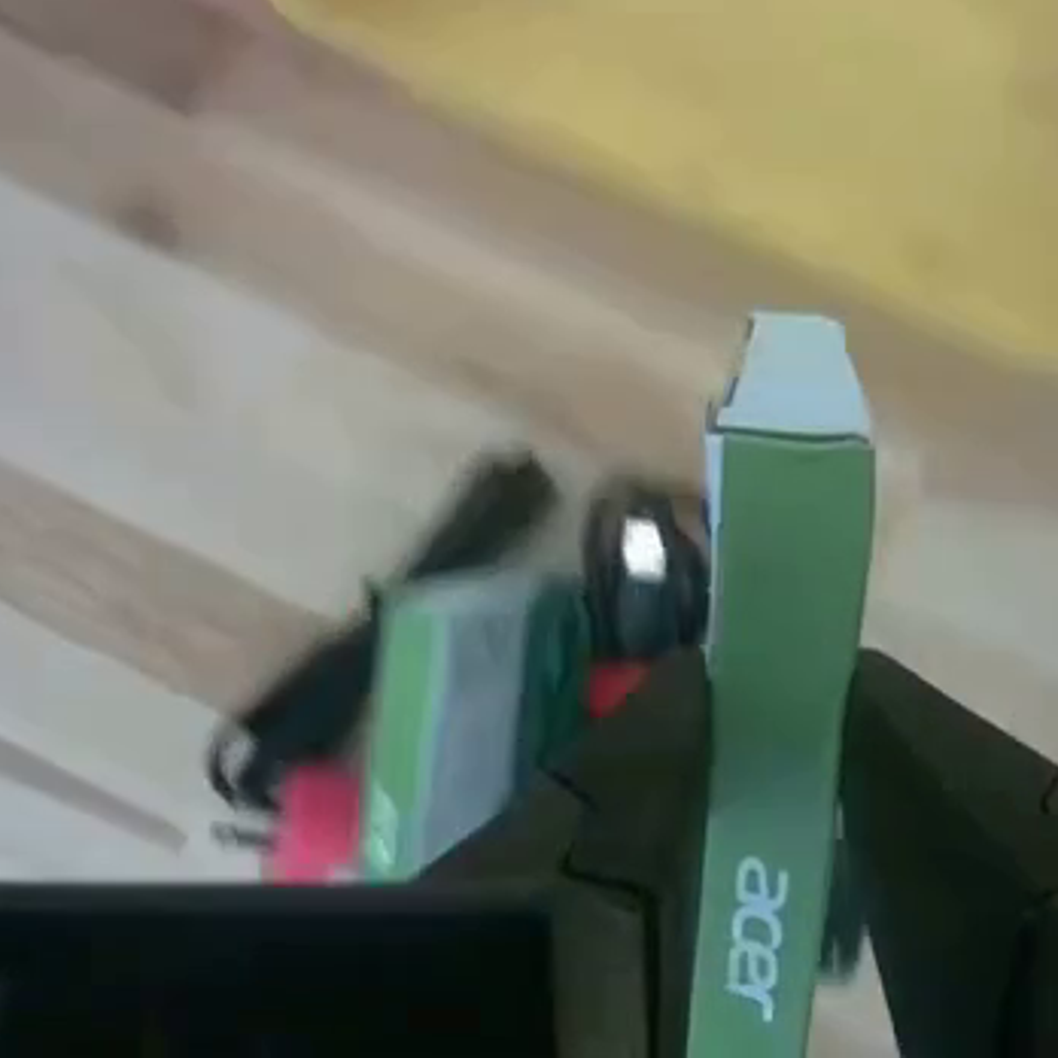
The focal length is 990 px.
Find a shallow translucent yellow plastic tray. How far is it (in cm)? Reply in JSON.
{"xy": [983, 132], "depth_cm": 30.1}
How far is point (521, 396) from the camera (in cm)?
31.9
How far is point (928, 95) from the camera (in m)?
0.30
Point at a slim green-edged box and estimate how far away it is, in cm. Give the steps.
Location: (791, 469)
Endpoints: (714, 684), (848, 688)
Size in the image = √((848 − 714)² + (688 − 684)²) = 134 px
Physical size ≈ 1.3 cm
Depth = focal length × physical size ÷ size in the image = 990 × 1.3 ÷ 134 = 9.6 cm
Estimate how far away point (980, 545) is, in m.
0.31
